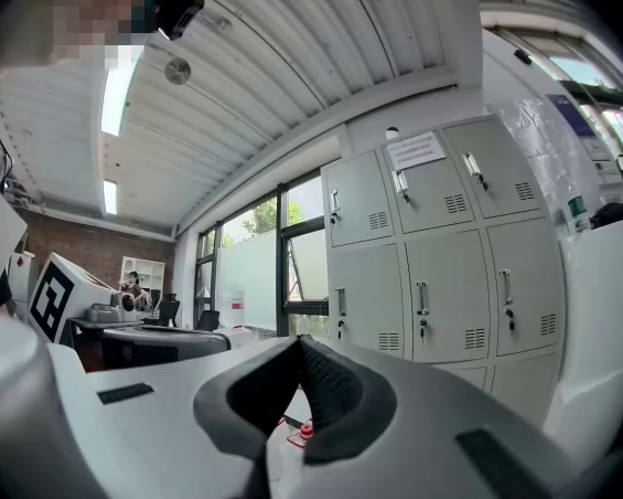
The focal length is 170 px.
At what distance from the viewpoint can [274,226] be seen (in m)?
2.103

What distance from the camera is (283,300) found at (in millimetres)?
1703

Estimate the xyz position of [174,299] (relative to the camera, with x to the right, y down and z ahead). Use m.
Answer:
(-2.647, 0.972, 2.580)

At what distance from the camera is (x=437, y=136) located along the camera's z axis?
0.530 m

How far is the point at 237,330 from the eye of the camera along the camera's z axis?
1.365m

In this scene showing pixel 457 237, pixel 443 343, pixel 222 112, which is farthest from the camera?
pixel 222 112

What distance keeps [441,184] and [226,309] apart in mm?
1726

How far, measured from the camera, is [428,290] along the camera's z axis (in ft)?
1.572

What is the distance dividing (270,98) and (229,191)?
4.788 feet

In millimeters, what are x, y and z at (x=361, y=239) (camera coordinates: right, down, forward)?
(197, -42, 650)

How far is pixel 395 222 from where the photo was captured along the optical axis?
0.587 meters

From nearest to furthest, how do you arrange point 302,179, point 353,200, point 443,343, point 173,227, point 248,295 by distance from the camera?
point 443,343 → point 353,200 → point 302,179 → point 248,295 → point 173,227

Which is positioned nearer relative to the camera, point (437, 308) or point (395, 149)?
point (437, 308)

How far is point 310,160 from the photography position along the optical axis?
67.47 inches

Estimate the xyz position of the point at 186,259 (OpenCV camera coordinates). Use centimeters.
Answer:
(-264.8, 21.5, 301.9)

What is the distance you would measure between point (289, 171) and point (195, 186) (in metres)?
1.682

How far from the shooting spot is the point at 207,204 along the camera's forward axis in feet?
8.293

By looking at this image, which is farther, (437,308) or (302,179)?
(302,179)

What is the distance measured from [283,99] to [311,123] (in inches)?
13.85

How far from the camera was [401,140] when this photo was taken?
0.616 meters

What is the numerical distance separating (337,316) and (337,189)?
55.8 centimetres

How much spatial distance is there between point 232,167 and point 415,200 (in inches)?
91.65

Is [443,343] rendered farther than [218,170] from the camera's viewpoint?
No
